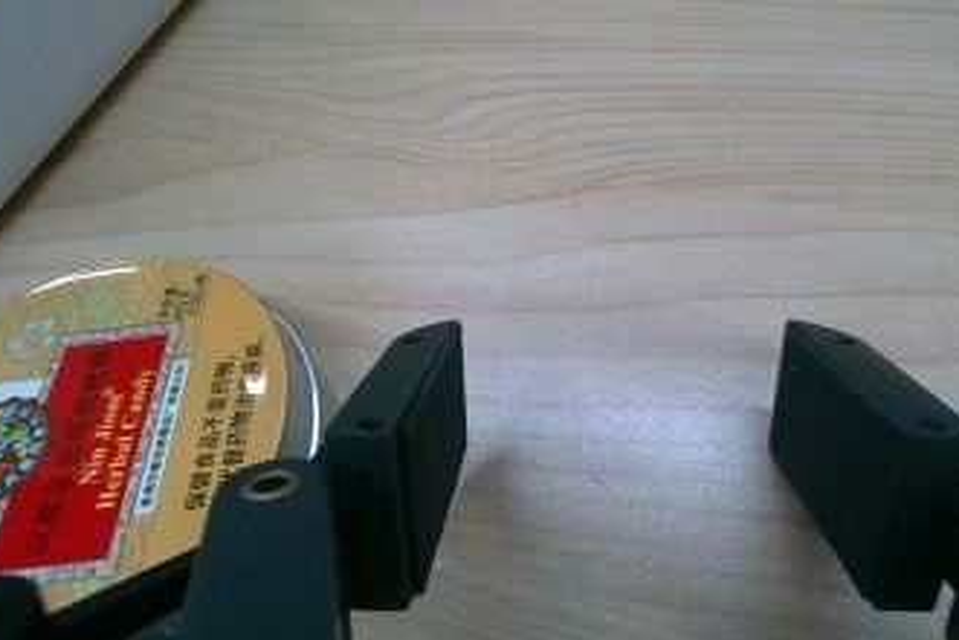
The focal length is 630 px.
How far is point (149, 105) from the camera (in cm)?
17.5
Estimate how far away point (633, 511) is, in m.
0.106
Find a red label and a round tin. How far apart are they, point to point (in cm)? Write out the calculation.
Red label: pixel (56, 528), depth ≈ 8.9 cm
Round tin: pixel (137, 386), depth ≈ 10.0 cm
Offset across the image ≈ 2.0 cm
Depth offset = 10.0 − 8.9 = 1.1 cm
Total distance = √(offset across the image² + depth offset²) = √(2.0² + 1.1²) = 2.3 cm
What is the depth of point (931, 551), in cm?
6.9
